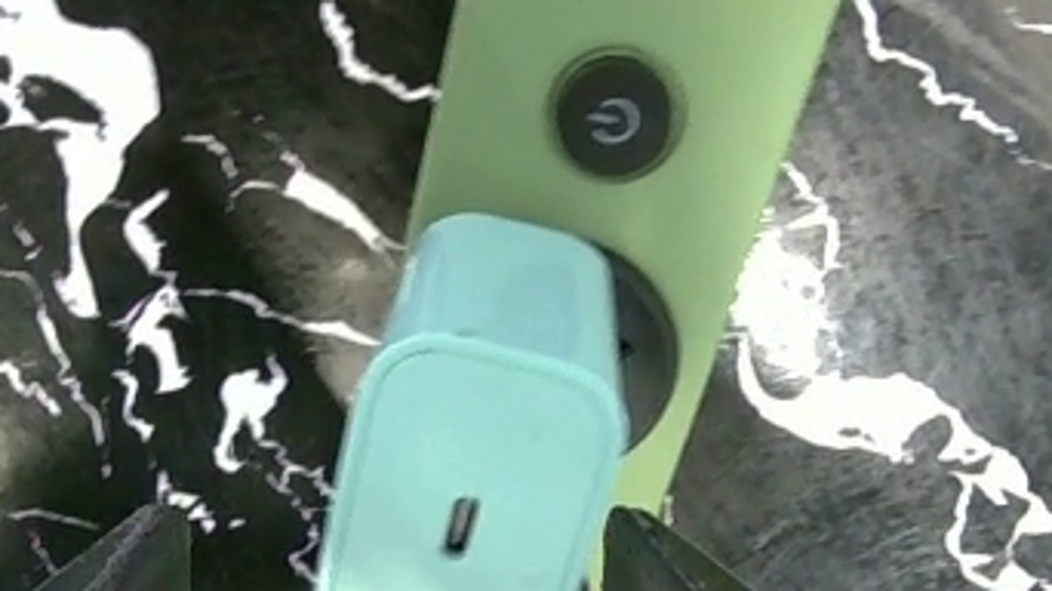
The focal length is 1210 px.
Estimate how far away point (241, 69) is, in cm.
18.7
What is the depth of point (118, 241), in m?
0.202
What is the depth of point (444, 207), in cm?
16.4
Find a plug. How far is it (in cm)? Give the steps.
Position in the image: (487, 432)
Edges: (349, 420), (609, 494)
Size in the image = √((609 − 349)² + (494 − 420)²) = 270 px
Real size ≈ 2.8 cm
Distance = focal length × real size ÷ size in the image = 1210 × 2.8 ÷ 270 = 12.5 cm
